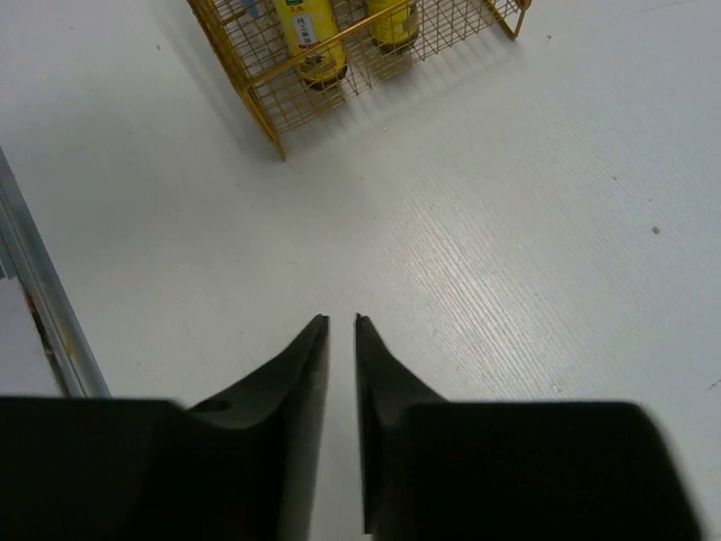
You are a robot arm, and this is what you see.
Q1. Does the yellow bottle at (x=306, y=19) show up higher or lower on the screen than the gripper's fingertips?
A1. higher

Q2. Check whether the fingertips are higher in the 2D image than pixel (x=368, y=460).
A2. yes

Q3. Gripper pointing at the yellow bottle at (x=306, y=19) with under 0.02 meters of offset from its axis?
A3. no

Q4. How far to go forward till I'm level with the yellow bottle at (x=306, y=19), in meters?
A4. 0.268

